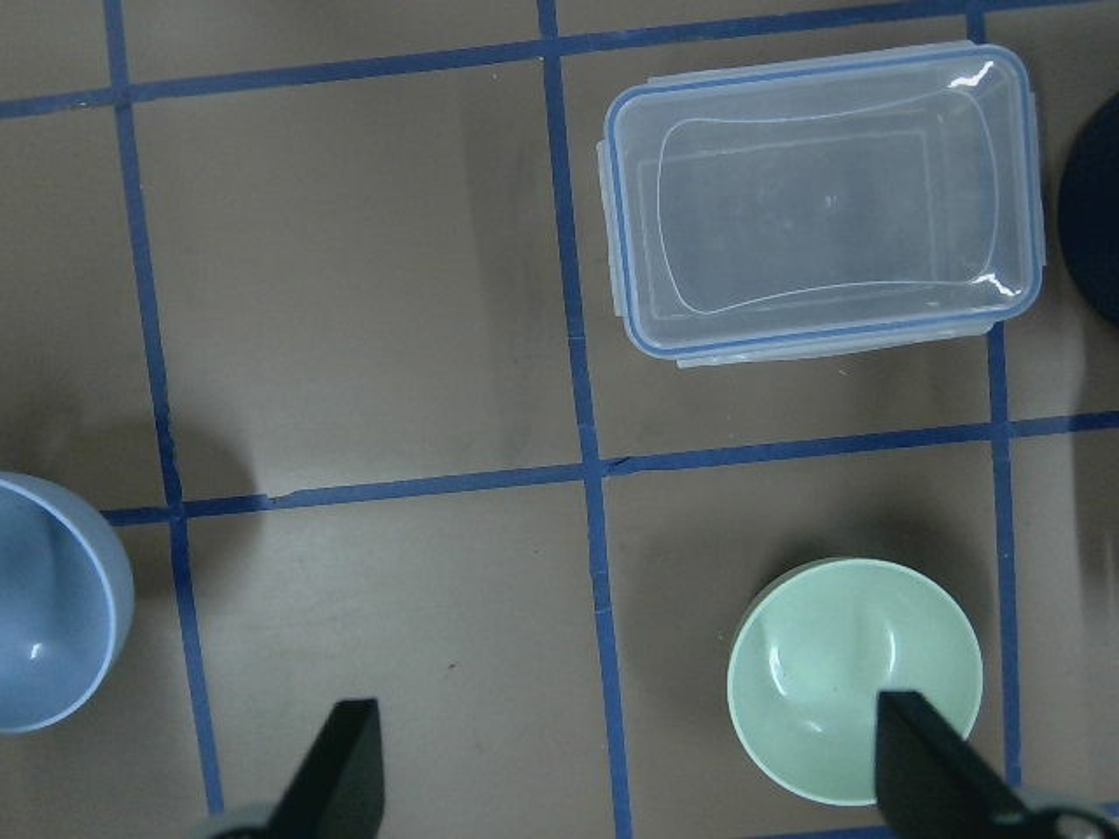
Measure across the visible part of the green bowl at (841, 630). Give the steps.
Real size ~ 13.6 cm
Edge pixels: (744, 748), (951, 599)
Size in the image = sqrt((951 - 744)**2 + (748 - 599)**2) = 255 px
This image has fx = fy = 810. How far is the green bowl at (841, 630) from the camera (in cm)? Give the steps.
Depth = focal length * real size / size in the image = 810 * 13.6 / 255 = 43.2 cm
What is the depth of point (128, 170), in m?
0.461
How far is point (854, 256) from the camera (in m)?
0.387
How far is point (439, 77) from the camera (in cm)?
45.5
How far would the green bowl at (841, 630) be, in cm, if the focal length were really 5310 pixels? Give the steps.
Depth = focal length * real size / size in the image = 5310 * 13.6 / 255 = 283.2 cm
